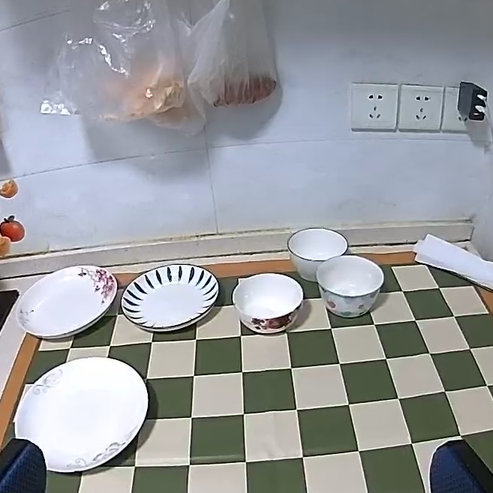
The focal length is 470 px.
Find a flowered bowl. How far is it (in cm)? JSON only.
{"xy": [351, 283], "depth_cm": 78.3}
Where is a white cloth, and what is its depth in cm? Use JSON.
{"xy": [434, 252], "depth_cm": 85.8}
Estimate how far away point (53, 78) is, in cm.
60.5
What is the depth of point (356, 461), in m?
0.57
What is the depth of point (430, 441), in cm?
58.1
